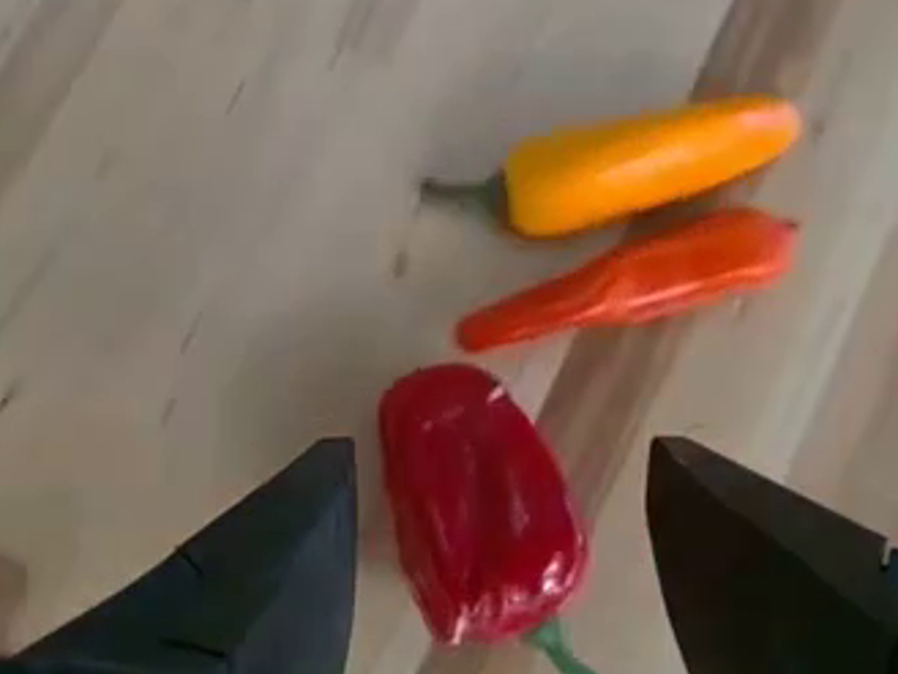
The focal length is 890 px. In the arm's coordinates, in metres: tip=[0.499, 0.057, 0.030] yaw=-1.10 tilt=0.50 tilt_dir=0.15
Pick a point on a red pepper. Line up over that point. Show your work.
Red pepper: pixel (479, 503)
Spot straight below the gripper: (491, 469)
Error right in the image ~ -0.002 m
Error up in the image ~ -0.006 m
Image right, in the arm's axes = (cos(yaw), sin(yaw)) = (cos(-1.10), sin(-1.10)) = (0.454, -0.891)
Image up, in the arm's axes = (-sin(yaw), cos(yaw)) = (0.891, 0.454)
Move = error right * image right + error up * image up = -0.002 * (0.454, -0.891) + (-0.006) * (0.891, 0.454) = (-0.006, -0.001) m
Goal = tip + move = (0.499, 0.057) + (-0.006, -0.001) = (0.493, 0.056) m
Distance to move = sqrt((-0.006)**2 + (-0.001)**2) = 0.006 m
Lined up to begin with (within 0.02 m)? 0.006 < 0.02, so yes
